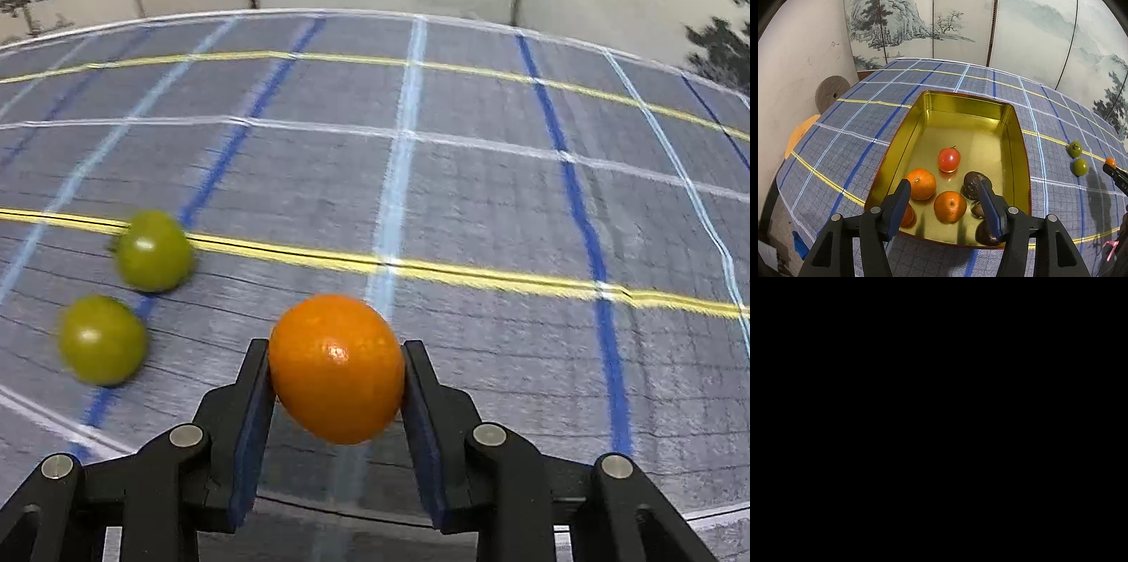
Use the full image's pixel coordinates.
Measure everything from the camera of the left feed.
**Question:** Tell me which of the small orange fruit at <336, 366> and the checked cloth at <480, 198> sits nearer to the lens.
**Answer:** the small orange fruit

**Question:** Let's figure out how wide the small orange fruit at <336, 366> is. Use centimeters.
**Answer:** about 3.3 cm

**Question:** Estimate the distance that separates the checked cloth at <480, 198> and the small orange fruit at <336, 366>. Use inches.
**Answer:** about 6.2 in

